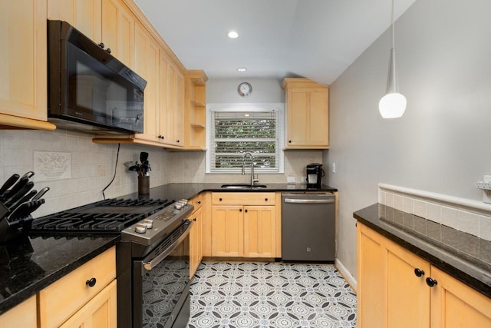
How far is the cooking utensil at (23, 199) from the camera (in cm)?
106.2
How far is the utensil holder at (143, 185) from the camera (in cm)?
232.4
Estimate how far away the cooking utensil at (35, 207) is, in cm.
109.8
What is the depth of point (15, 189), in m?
1.043
